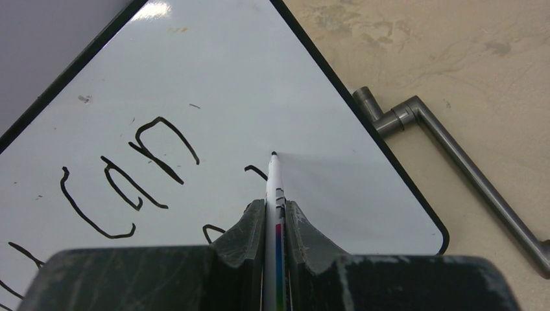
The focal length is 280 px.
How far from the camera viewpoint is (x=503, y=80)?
28.5 centimetres

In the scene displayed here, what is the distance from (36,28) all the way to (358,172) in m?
0.702

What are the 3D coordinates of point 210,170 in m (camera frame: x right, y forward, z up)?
(-0.046, 0.185, -0.007)

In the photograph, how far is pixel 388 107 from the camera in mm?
326

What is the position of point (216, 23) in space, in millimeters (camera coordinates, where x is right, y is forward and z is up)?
(-34, 149, 73)

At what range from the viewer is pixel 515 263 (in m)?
0.243

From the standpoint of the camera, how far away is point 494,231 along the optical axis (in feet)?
0.836

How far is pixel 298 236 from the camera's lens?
9.3cm

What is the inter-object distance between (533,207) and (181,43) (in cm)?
31.4

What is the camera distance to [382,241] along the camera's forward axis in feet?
0.747

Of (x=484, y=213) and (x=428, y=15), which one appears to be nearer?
(x=484, y=213)

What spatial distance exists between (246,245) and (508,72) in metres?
0.337

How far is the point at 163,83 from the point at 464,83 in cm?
30.1

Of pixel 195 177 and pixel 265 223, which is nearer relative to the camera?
pixel 265 223

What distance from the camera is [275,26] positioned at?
153mm

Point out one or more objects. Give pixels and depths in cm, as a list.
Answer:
- grey metal bar [464,161]: 25.8 cm
- board [214,84]: 16.3 cm
- white marker pen [273,188]: 15.0 cm

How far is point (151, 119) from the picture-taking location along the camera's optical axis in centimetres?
16.8

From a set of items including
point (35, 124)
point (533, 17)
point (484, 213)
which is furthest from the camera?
point (533, 17)
